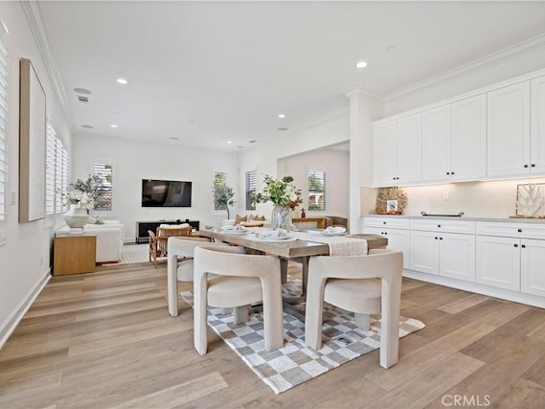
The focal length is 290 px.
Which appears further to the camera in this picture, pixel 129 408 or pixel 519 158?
pixel 519 158

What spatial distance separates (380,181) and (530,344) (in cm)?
298

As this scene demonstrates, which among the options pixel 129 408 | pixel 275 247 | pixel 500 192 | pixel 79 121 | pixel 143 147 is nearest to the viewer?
pixel 129 408

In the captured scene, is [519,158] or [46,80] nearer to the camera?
[519,158]

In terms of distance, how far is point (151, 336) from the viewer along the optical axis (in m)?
2.37

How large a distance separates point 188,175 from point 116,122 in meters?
2.93

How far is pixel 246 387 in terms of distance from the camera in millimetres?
1680

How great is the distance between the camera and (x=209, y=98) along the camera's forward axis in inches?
201

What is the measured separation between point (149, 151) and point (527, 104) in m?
8.66

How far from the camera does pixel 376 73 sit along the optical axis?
13.3 ft

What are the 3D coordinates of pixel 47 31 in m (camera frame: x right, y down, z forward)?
(-2.43, -1.88, 3.23)

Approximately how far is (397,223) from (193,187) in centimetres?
685

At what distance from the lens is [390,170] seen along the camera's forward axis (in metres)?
4.60

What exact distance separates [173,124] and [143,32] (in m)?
3.67

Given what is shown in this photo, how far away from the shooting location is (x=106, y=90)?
15.9 feet

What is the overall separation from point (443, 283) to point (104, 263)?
17.7 ft

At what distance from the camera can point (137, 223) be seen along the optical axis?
8.31m

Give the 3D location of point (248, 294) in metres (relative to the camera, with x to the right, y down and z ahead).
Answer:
(-0.17, 0.64, 2.06)

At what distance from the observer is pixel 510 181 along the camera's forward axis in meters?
3.52

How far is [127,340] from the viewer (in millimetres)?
2304

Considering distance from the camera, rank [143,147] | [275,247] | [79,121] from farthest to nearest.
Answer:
[143,147] > [79,121] > [275,247]

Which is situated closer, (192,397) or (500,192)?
(192,397)

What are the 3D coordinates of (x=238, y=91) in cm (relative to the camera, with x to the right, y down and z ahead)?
(-56, -187, 480)
